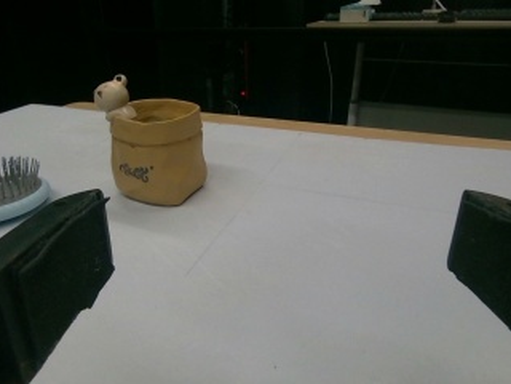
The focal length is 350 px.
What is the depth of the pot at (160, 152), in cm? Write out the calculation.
Actual size ≈ 7.5 cm
Opposite edges: (113, 144), (202, 135)
Size in pixels = √((202 - 113)² + (144 - 135)²) = 89 px
Depth = focal length · actual size / size in pixels = 350 · 7.5 / 89 = 29.5 cm
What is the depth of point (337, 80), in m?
1.64
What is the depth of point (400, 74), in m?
1.57
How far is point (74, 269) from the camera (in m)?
0.08
